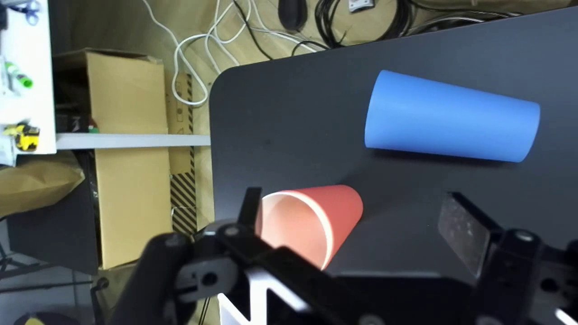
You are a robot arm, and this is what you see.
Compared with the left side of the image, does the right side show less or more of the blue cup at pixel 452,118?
more

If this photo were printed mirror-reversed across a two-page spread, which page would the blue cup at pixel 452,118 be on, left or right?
left

